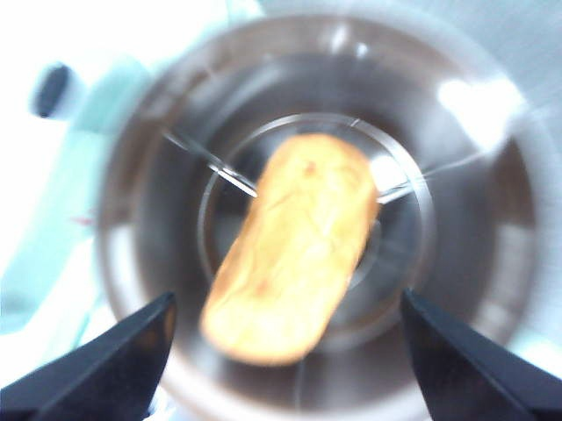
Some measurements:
To line the gripper up with the potato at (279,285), it needs to move 4 mm left.
Only counting the approach direction, the potato is forward of the fingertip plane by 18 mm.
